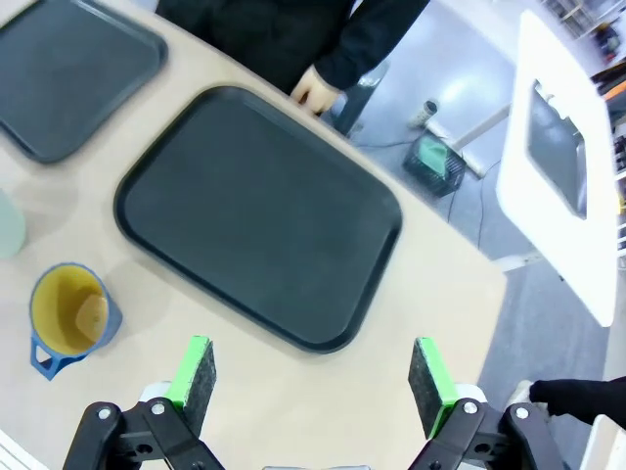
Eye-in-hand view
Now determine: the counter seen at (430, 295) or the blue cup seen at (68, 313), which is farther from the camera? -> the counter
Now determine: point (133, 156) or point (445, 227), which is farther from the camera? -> point (445, 227)
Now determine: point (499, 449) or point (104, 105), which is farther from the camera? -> point (104, 105)
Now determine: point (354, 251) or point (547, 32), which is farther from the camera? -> point (547, 32)
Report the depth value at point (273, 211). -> 45.4 cm
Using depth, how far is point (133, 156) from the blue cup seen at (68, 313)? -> 21.3 cm
